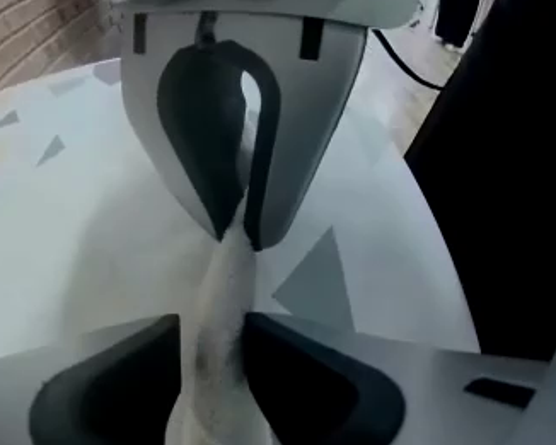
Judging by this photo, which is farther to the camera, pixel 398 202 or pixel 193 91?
pixel 398 202

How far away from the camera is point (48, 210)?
15.0 cm

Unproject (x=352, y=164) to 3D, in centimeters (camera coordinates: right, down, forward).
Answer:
(5.7, -4.2, 19.2)

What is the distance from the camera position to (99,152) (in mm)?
185

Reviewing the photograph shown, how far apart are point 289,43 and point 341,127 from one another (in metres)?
0.141

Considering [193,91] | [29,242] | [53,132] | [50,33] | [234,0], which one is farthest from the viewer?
[50,33]

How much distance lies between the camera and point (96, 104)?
0.222 metres

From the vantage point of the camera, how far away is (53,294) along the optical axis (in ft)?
0.398

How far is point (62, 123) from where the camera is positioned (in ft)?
0.671

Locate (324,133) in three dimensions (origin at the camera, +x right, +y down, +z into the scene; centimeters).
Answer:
(2.0, -3.5, 10.1)

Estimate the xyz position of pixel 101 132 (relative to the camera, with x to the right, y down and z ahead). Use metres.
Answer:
(-0.168, -0.086, 0.199)

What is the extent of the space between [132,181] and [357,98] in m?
0.223

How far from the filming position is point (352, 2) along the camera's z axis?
70mm

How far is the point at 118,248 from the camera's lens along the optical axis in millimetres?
143

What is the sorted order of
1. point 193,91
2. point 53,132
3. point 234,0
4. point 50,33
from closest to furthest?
point 234,0
point 193,91
point 53,132
point 50,33

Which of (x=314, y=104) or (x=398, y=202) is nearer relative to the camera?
(x=314, y=104)

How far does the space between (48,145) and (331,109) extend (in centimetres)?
27.0

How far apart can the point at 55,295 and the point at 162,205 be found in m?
0.094

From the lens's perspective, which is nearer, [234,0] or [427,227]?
[234,0]

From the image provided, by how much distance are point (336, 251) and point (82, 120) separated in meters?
0.275

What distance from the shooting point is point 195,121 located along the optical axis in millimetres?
117

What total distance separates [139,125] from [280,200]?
3.06 inches

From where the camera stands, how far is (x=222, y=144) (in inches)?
5.21
